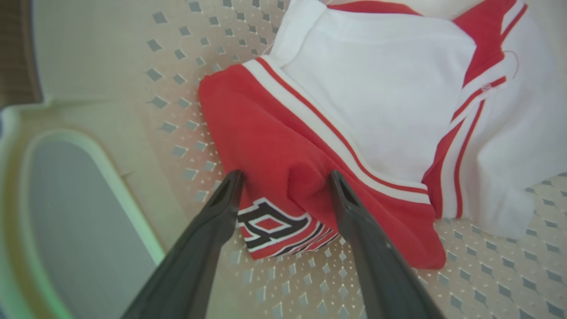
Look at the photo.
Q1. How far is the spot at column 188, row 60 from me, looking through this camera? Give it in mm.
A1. That's 126 mm.

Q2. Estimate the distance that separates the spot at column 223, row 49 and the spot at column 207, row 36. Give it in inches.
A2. My estimate is 0.6 in.

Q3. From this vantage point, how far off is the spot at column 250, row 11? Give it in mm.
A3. The depth is 150 mm.

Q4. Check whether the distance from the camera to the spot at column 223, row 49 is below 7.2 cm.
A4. No

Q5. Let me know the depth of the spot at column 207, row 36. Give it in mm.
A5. Roughly 136 mm.

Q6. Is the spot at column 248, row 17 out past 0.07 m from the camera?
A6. Yes

